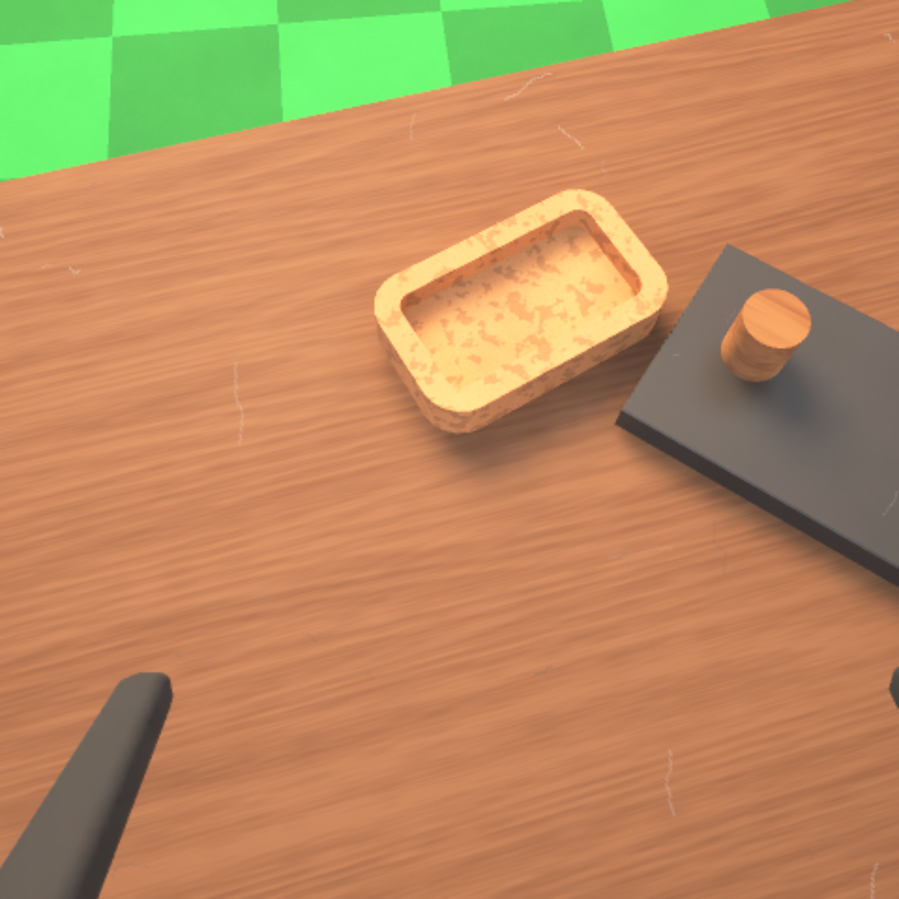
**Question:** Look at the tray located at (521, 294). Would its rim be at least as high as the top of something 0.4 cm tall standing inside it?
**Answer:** yes

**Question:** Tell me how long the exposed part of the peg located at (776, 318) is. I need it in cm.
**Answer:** about 2.0 cm

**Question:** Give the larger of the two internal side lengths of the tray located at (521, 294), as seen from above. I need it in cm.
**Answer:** about 6.5 cm

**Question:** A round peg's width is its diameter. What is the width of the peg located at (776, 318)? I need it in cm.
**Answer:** about 1.8 cm

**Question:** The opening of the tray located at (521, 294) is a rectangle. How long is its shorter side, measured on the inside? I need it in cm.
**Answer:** about 3.4 cm

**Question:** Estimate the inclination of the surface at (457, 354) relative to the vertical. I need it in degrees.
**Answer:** about 90°

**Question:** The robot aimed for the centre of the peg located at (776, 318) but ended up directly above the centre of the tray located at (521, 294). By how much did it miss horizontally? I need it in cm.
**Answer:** about 6.8 cm

